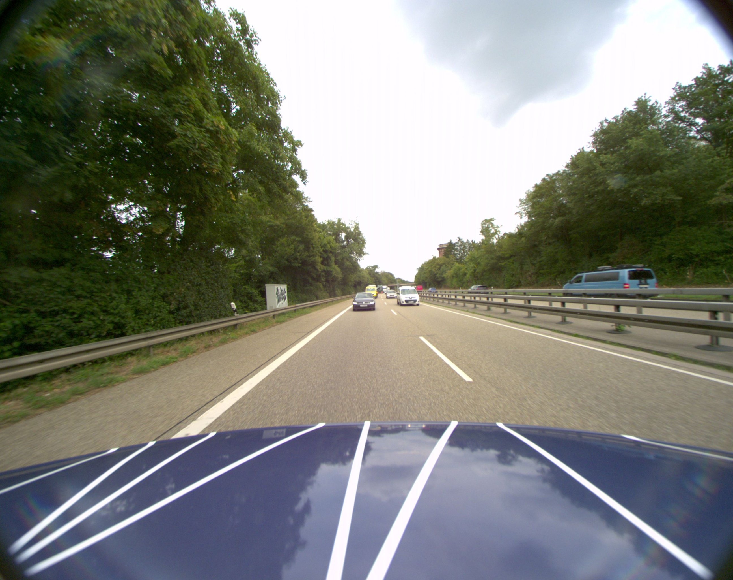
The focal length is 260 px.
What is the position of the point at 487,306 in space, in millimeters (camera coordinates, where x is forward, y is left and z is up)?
(14683, -6826, -751)

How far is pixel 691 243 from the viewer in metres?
20.0

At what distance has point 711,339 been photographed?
4.97m

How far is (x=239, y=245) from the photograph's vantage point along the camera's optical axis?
1300 centimetres

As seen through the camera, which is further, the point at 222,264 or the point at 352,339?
the point at 222,264

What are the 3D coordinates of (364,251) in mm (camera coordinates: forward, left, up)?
(58951, 706, 9528)

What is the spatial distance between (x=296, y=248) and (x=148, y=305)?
52.5ft

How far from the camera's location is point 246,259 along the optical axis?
20.2 m

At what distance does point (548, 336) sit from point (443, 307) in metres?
13.1

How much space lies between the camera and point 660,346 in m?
6.14

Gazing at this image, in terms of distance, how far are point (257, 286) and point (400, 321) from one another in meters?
15.4

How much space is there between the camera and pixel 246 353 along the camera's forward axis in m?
7.35

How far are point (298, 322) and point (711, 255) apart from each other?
29.7m

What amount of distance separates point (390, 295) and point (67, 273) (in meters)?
41.8

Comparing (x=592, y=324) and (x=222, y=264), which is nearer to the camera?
(x=592, y=324)

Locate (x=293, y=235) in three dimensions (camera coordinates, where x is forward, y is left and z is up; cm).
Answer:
(2455, 708, 547)

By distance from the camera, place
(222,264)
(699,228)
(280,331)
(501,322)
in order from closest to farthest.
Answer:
(280,331)
(501,322)
(222,264)
(699,228)

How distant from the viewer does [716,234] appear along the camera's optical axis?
66.4 ft

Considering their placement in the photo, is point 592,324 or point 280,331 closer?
point 592,324

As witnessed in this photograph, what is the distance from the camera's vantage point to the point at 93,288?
6730 mm

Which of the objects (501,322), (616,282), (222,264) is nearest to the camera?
(501,322)

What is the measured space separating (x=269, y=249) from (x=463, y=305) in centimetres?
1849

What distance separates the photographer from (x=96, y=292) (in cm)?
671
